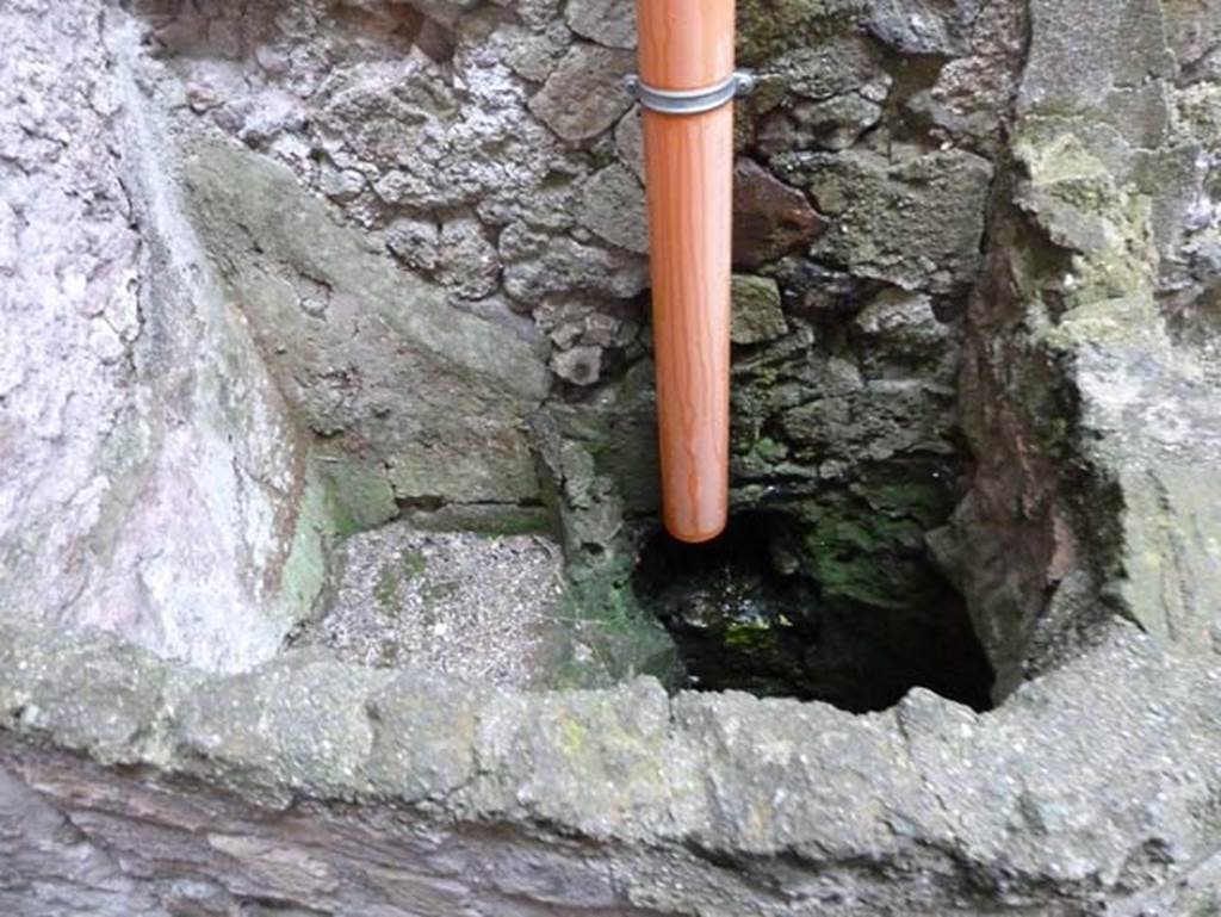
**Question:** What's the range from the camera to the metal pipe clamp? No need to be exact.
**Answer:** From the look of it, the metal pipe clamp is 1.1 m from the camera.

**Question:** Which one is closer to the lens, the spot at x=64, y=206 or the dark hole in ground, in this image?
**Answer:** Of the dark hole in ground and the spot at x=64, y=206, the one nearer the lens is the spot at x=64, y=206.

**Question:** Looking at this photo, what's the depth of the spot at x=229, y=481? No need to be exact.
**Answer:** In this image, the depth of the spot at x=229, y=481 is roughly 1.3 m.

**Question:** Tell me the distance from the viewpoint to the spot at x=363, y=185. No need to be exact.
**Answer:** Measured from the camera, the spot at x=363, y=185 is 1.3 m away.

